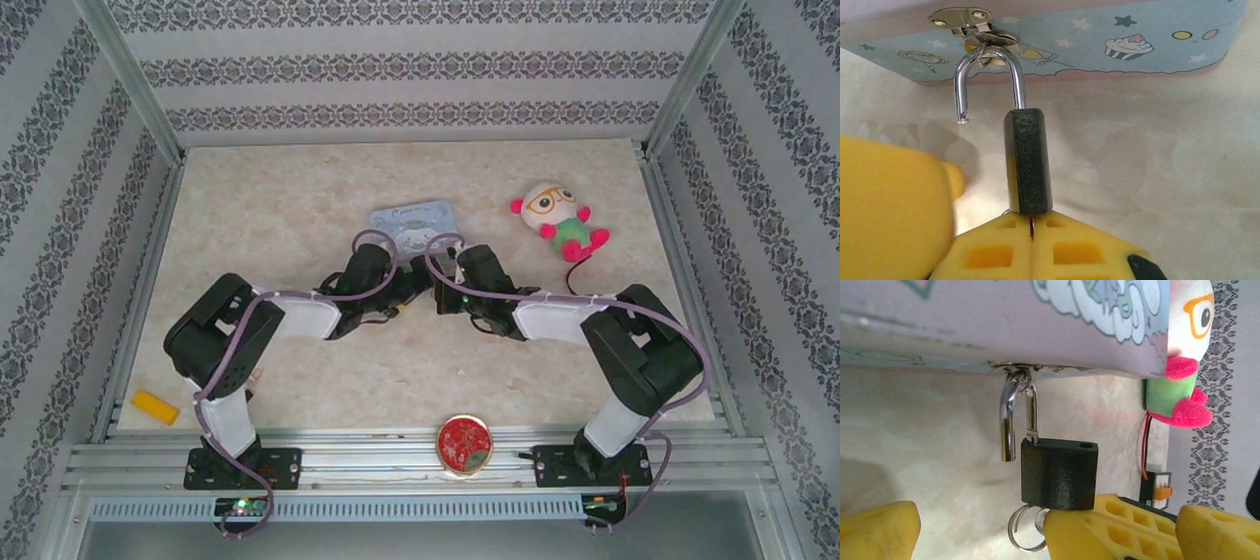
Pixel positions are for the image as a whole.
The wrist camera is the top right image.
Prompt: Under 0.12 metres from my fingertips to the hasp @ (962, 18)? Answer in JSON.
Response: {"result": true}

